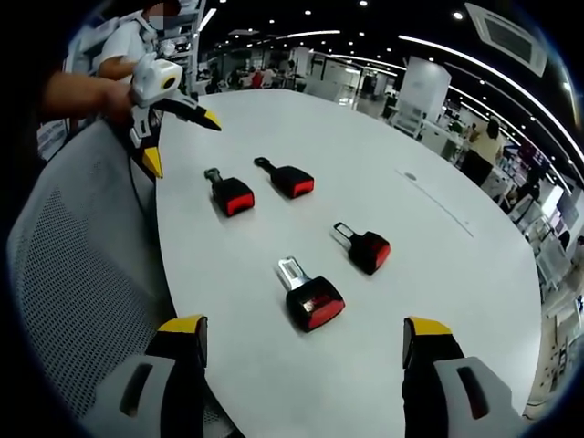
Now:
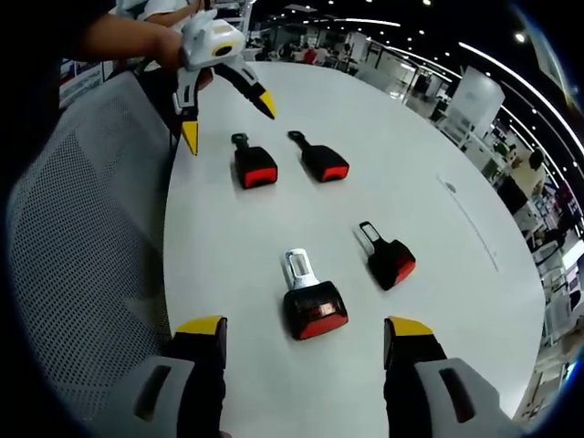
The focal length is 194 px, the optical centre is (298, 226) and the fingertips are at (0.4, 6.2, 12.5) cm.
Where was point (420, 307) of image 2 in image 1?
[405, 284]
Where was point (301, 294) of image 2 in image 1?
[299, 292]
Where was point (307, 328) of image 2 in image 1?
[312, 319]
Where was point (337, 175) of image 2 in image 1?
[305, 189]
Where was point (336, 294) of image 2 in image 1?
[329, 285]
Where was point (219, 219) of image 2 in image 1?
[211, 246]
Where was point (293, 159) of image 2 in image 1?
[264, 183]
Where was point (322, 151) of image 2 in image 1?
[288, 170]
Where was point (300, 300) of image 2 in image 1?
[300, 297]
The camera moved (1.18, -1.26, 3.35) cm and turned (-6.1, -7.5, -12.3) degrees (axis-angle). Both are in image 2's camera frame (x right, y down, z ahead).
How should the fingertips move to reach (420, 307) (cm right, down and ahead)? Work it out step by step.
Match in image 1: (405, 284)
Lens distortion: too large to triangulate
Depth ≈ 19.9 cm
Right of the camera ≈ 15.8 cm
Down from the camera ≈ 10.6 cm
Offset = (right, down, depth) - fingertips = (15.8, 10.6, 19.9) - (0.4, 6.2, 12.5) = (15.4, 4.4, 7.4) cm
Would the fingertips close on that exact spot? no
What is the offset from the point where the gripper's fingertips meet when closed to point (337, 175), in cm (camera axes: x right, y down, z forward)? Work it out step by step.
Match in image 1: (305, 189)
Lens distortion: small
Without the rotation = (305, 189) rotated by (6.1, 7.5, 12.3) degrees = (341, 172)
Shift in x = 341 - 337 = 4 px, too small to triangulate
Depth ≈ 28.6 cm
Right of the camera ≈ 5.9 cm
Down from the camera ≈ -7.8 cm
Offset = (right, down, depth) - fingertips = (5.9, -7.8, 28.6) - (0.4, 6.2, 12.5) = (5.5, -14.0, 16.1) cm
Would the fingertips close on that exact spot? no
